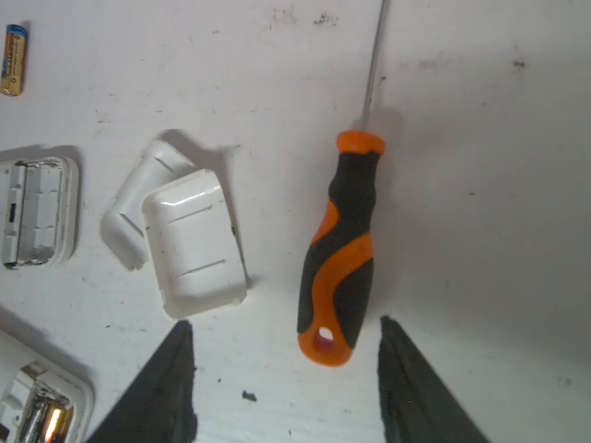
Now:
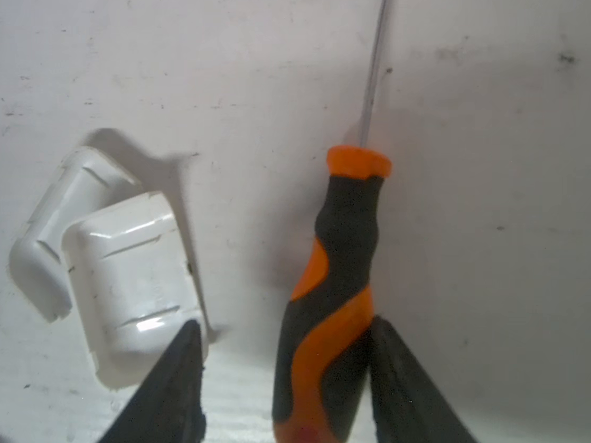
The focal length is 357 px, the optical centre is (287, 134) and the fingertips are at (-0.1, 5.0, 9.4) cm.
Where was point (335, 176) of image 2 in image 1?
[343, 153]
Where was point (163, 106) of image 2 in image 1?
[214, 111]
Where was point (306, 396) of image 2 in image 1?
[323, 308]
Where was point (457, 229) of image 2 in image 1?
[439, 195]
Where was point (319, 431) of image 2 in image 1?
[333, 334]
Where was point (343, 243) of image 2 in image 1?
[349, 200]
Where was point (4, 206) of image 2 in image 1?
[95, 190]
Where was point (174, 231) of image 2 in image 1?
[222, 202]
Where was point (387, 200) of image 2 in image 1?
[383, 173]
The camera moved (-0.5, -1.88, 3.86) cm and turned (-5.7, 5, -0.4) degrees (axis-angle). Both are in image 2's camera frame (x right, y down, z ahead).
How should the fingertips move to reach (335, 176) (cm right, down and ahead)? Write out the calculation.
Match in image 1: (343, 153)
Lens distortion: small
Without the rotation = (343, 153) rotated by (5.7, -5, 0.4) degrees = (311, 118)
Parallax in y = 118 − 176 = -58 px
Pixels from centre = 118 − 134 = -16 px
Depth = (focal length × move down − pixels from centre × move ahead) / parallax = (357 × (-1.88) − (-16) × 3.86) / (-58) = (-671.16 − (-61.76)) / (-58) = -609.4 / (-58) = 10.5 cm
Right of the camera = (x − centre x) × depth / focal length = (335 − 287) × 10.5 / 357 = 1.4 cm
Down from the camera = (y − centre y) × depth / focal length = (176 − 134) × 10.5 / 357 = 1.2 cm
From the fingertips = (right, down, depth) − fingertips = (1.4, 1.2, 10.5) − (-0.1, 5.0, 9.4) = (1.5, -3.8, 1.1) cm
Between the fingers? no
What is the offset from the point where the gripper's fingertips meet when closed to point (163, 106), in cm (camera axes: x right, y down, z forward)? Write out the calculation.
Match in image 1: (214, 111)
Lens distortion: small
Without the rotation = (214, 111) rotated by (5.7, -5, 0.4) degrees = (180, 73)
Parallax in y = 73 − 106 = -33 px
Pixels from centre = 73 − 134 = -61 px
Depth = (focal length × move down − pixels from centre × move ahead) / parallax = (357 × (-1.88) − (-61) × 3.86) / (-33) = (-671.16 − (-235.46)) / (-33) = -435.7 / (-33) = 13.2 cm
Right of the camera = (x − centre x) × depth / focal length = (163 − 287) × 13.2 / 357 = -4.6 cm
Down from the camera = (y − centre y) × depth / focal length = (106 − 134) × 13.2 / 357 = -1.0 cm
From the fingertips = (right, down, depth) − fingertips = (-4.6, -1.0, 13.2) − (-0.1, 5.0, 9.4) = (-4.5, -6.0, 3.8) cm
Between the fingers? no
